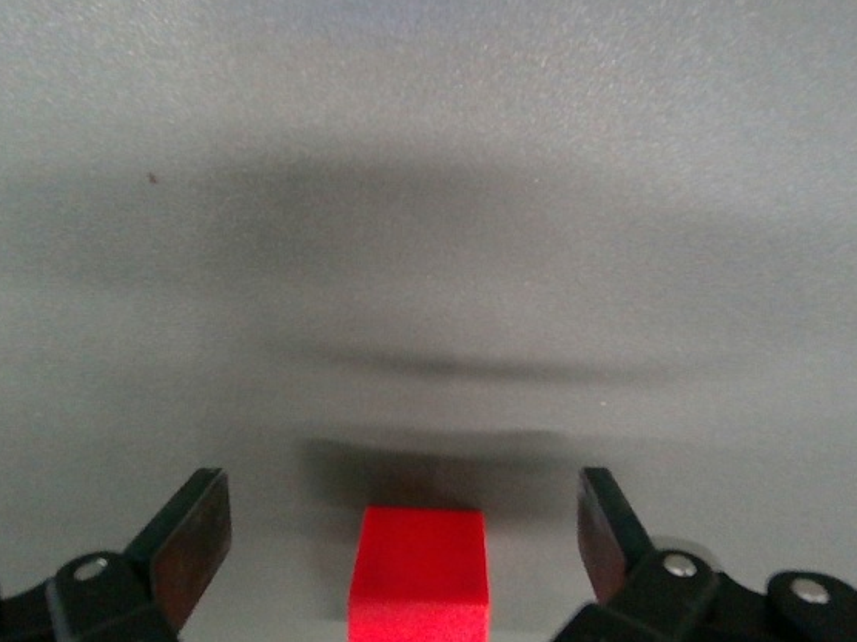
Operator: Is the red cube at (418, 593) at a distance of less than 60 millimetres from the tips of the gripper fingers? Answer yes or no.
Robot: yes
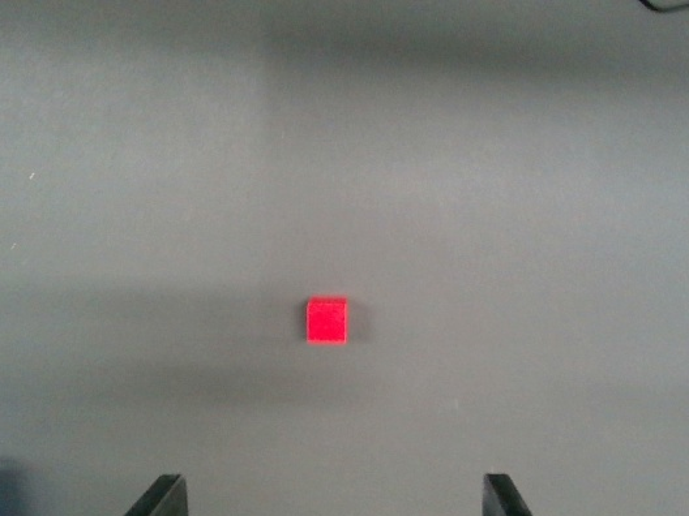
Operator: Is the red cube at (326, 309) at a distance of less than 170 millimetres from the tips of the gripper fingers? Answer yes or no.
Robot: no
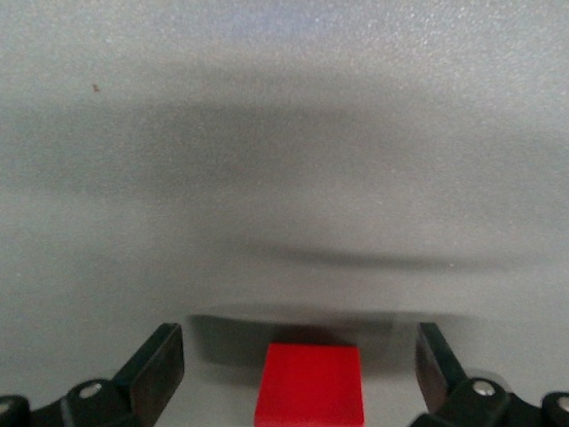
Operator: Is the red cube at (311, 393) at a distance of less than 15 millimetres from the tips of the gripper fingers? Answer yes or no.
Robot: no
